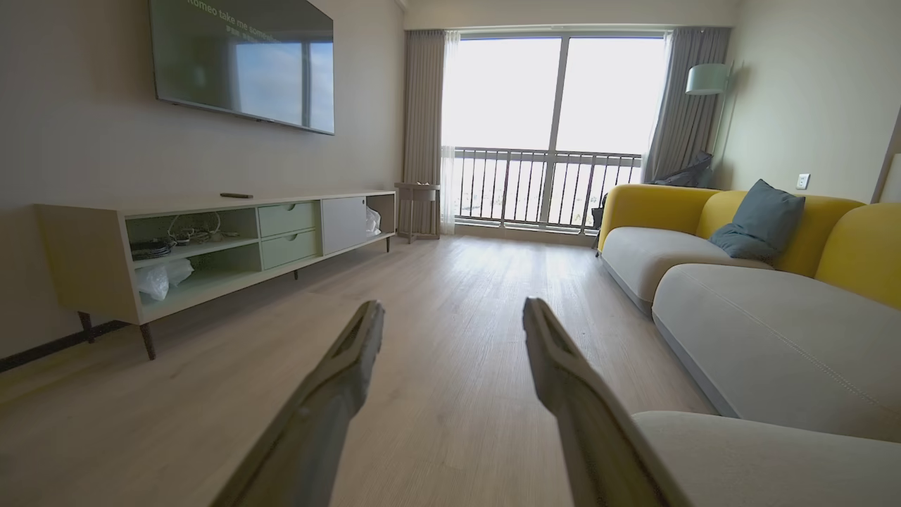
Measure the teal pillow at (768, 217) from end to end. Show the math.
True size ≈ 33.5 cm
Edge pixels: (735, 258), (788, 193)
Size in pixels = √((788 − 735)² + (258 − 193)²) = 84 px
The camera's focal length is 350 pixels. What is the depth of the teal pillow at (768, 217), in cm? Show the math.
Depth = focal length × true size ÷ size in pixels = 350 × 33.5 ÷ 84 = 139.6 cm
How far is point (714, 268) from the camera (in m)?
1.34
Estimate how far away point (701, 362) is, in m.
1.05
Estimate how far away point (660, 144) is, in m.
3.06
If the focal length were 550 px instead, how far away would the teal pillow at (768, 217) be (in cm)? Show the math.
Depth = focal length × true size ÷ size in pixels = 550 × 33.5 ÷ 84 = 219.3 cm
